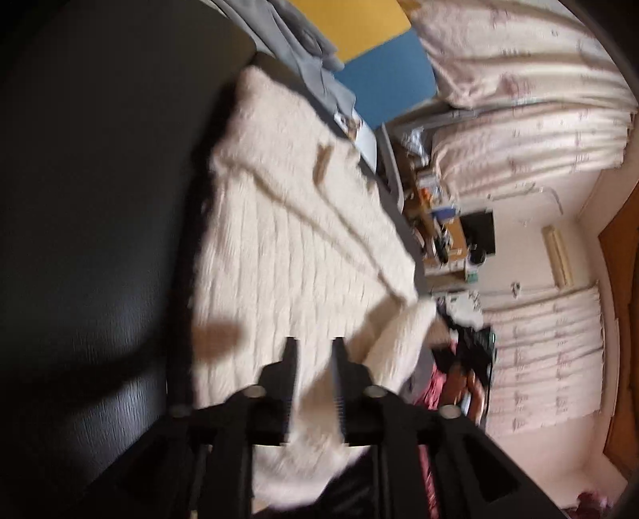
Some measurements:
Q1. Tell me the distance from the camera to the spot at x=495, y=395. [metres]
A1. 2.23 metres

Q2. What distance is the spot at x=153, y=327 from the camera at in metres?
A2. 0.10 metres

Q3. I want to know how far the spot at x=393, y=125 is from the camera. [metres]
A3. 1.23 metres

Q4. Would you say the spot at x=425, y=170 or the spot at x=131, y=126 is farther from the camera?
A4. The spot at x=425, y=170

Q5. Say how far the spot at x=393, y=125 is from the spot at x=425, y=170. [metres]
A5. 0.35 metres

